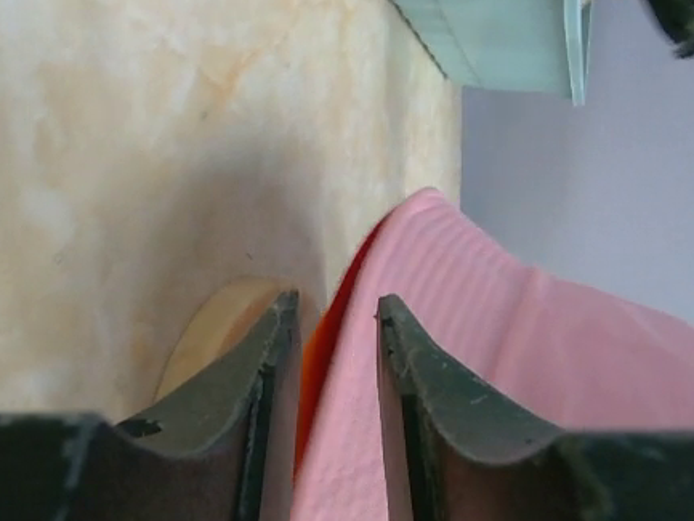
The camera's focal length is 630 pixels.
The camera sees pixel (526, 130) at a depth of 82.5 centimetres.
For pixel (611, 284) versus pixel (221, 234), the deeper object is pixel (611, 284).
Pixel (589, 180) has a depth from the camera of 81.8 centimetres.
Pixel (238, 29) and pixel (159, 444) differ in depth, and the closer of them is pixel (159, 444).
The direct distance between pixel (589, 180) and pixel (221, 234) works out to 64.3 centimetres.
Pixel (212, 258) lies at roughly 29.8 centimetres from the camera.
